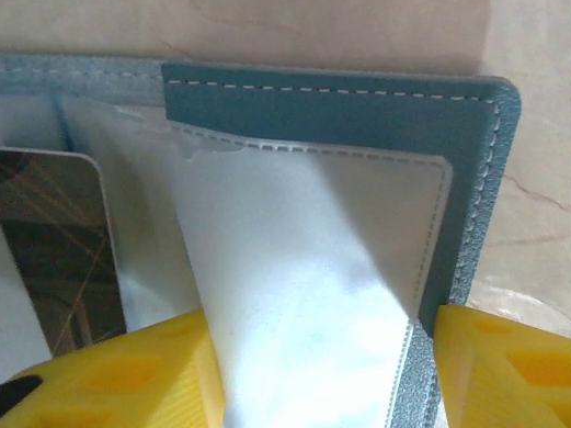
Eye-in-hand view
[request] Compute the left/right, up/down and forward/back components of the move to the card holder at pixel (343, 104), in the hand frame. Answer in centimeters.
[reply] 0.2 cm to the right, 4.9 cm up, 0.3 cm forward
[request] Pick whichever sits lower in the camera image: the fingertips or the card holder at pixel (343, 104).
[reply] the fingertips
